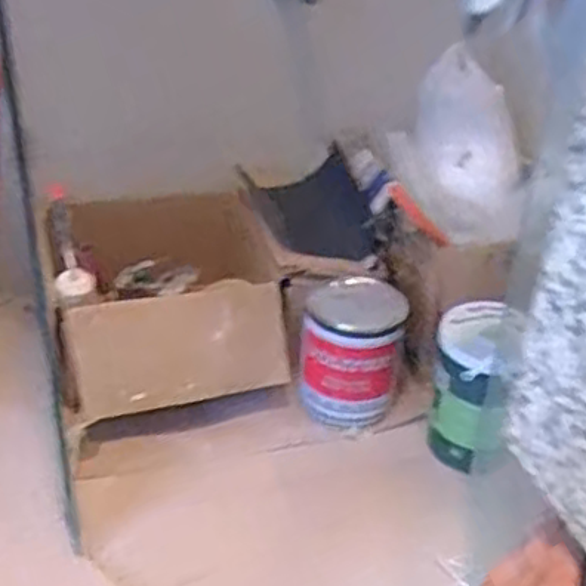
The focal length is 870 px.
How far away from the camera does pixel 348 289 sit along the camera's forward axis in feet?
4.656

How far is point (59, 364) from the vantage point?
4.625 feet

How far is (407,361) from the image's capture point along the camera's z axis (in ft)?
4.596

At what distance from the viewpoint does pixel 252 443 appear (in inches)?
54.09

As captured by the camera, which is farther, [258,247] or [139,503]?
[258,247]

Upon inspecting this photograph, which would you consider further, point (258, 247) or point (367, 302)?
point (258, 247)

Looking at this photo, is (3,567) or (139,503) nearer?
(3,567)

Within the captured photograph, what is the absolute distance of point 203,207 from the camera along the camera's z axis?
61.86 inches

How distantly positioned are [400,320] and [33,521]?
0.608 meters

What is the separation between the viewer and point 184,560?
3.847 ft

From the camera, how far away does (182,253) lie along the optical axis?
157.8 centimetres

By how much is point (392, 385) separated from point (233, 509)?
1.128 feet

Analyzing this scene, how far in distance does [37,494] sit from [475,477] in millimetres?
639

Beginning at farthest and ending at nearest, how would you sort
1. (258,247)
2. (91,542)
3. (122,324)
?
(258,247), (122,324), (91,542)

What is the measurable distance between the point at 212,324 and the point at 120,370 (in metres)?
0.160

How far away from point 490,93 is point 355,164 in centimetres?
25.3

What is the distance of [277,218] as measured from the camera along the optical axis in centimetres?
152.8

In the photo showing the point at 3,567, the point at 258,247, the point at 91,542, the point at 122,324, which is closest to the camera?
the point at 3,567

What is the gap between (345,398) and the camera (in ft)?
4.646

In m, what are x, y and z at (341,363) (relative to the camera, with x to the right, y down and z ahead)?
(0.077, 0.113, 1.386)

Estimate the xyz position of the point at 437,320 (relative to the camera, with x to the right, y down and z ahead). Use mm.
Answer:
(228, 43, 1360)

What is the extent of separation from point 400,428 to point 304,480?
0.210 metres

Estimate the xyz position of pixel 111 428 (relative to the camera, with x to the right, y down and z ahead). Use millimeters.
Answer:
(-284, 213, 1372)
